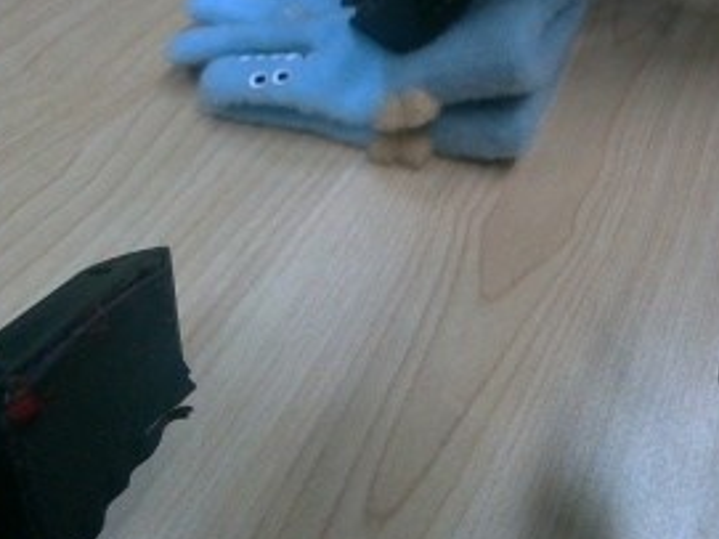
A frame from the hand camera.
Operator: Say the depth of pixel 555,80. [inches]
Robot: 7.6 inches
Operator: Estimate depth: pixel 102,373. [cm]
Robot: 7.1 centimetres
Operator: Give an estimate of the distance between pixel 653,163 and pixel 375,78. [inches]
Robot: 3.5 inches
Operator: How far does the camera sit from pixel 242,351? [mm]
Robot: 138 millimetres
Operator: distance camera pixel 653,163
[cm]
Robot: 16.9 centimetres
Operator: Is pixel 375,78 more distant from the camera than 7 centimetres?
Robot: Yep
